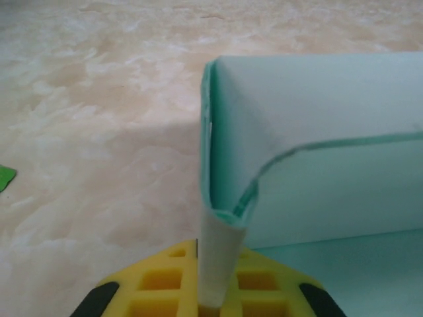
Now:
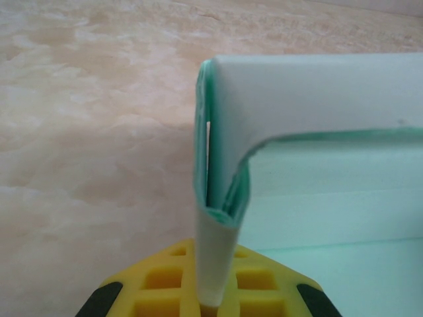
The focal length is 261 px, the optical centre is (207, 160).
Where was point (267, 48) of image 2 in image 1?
[277, 40]
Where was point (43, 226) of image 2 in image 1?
[85, 275]
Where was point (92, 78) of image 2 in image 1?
[107, 113]
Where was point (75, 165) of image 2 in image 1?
[105, 209]
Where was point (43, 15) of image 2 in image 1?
[56, 55]
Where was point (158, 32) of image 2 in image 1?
[163, 47]
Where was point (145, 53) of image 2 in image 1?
[154, 75]
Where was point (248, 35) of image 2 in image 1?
[255, 29]
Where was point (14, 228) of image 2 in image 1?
[61, 279]
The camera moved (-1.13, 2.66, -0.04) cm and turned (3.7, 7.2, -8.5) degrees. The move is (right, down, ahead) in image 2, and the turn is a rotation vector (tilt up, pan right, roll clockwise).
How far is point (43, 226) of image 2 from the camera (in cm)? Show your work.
In image 1: (85, 275)
Lens distortion: small
Without the rotation = (85, 275) rotated by (-3.7, -7.2, 8.5) degrees = (18, 281)
Shift in y = 281 - 226 = 55 px
Pixels from centre = 281 - 160 = 121 px
Depth = (focal length * move down - pixels from centre * move ahead) / shift = (261 * 2.66 - 121 * (-0.04)) / 55 = (694.26 - (-4.84)) / 55 = 699.1 / 55 = 12.7 cm
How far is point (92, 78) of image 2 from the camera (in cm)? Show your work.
In image 1: (107, 113)
Lens distortion: small
Without the rotation = (107, 113) rotated by (-3.7, -7.2, 8.5) degrees = (76, 111)
Shift in y = 111 - 78 = 33 px
Pixels from centre = 111 - 160 = -49 px
Depth = (focal length * move down - pixels from centre * move ahead) / shift = (261 * 2.66 - (-49) * (-0.04)) / 33 = (694.26 - 1.96) / 33 = 692.3 / 33 = 21.0 cm
